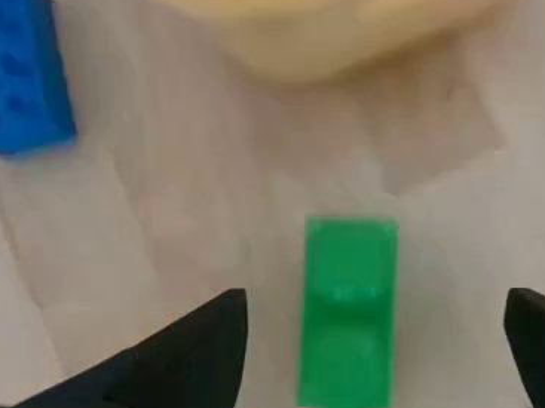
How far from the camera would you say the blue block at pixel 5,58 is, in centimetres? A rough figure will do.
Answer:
18 cm
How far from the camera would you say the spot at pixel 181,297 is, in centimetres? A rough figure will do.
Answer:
17 cm
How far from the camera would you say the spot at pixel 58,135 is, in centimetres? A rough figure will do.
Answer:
18 cm
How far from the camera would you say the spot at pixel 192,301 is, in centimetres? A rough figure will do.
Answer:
17 cm
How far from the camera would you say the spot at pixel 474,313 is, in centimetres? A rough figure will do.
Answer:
16 cm
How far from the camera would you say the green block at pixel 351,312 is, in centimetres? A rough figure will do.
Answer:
15 cm
